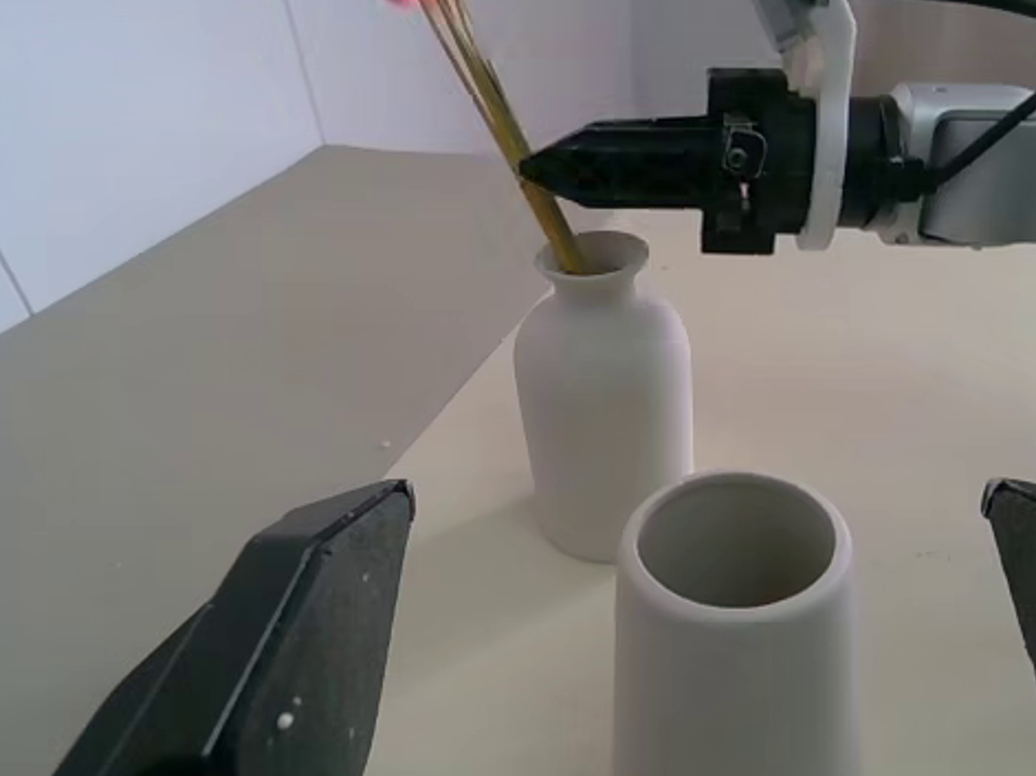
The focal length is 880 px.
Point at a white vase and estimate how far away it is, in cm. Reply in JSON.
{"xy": [601, 348], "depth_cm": 33.4}
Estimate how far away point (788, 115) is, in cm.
30.7
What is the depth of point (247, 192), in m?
0.846
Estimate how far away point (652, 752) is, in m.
0.225
